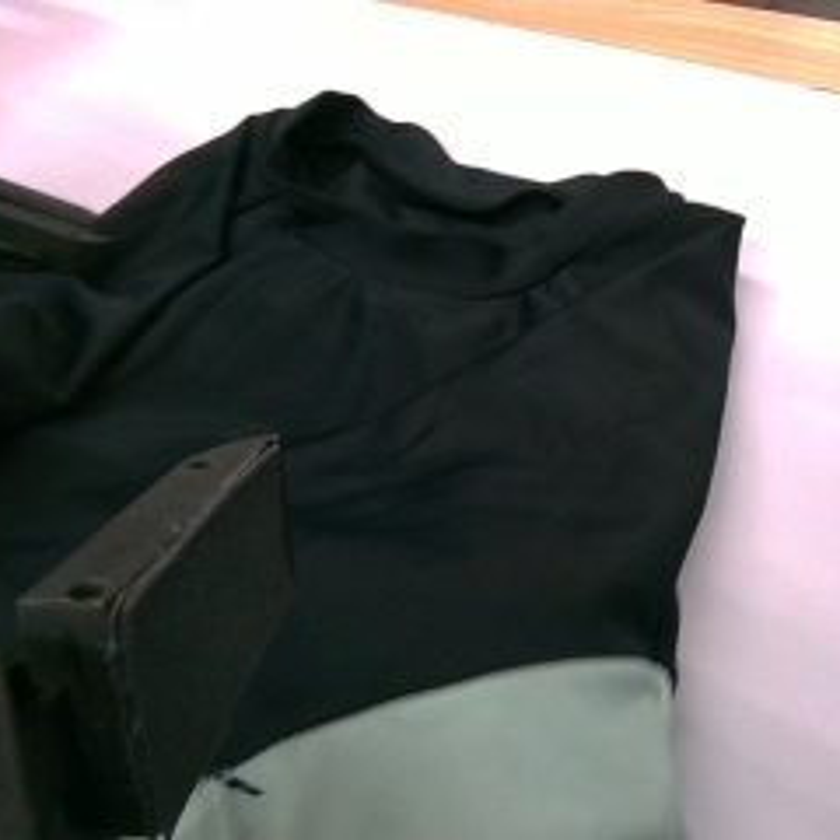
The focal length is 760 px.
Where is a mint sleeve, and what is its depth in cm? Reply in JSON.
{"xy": [456, 750], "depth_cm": 15.1}
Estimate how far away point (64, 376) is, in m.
0.21
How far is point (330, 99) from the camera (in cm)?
27.5
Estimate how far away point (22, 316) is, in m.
0.20
